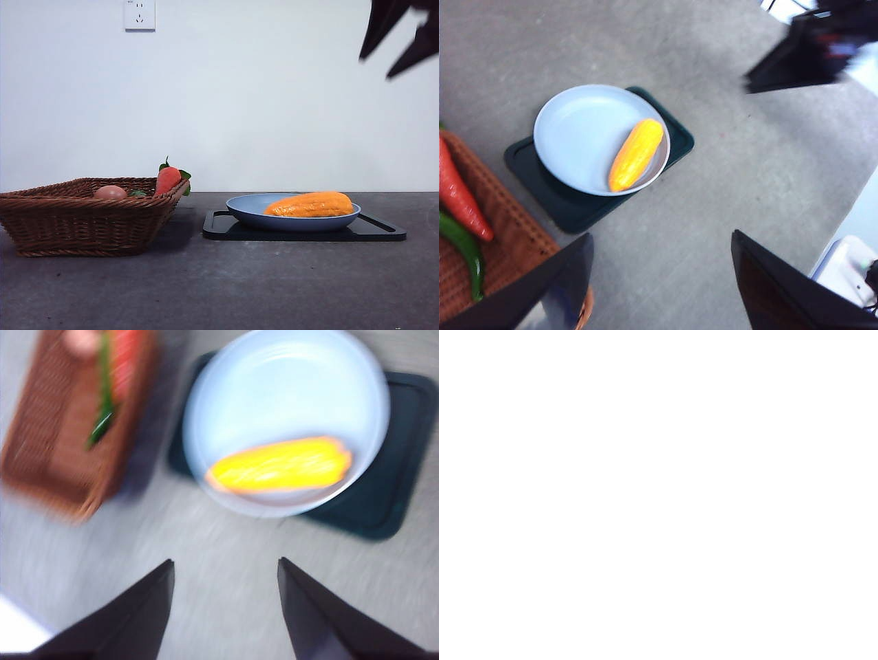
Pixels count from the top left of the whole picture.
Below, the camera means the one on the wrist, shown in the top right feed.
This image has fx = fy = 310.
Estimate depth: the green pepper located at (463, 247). Roughly 13.5 inches.
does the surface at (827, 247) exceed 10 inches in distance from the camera Yes.
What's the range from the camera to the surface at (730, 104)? About 25.0 inches from the camera.
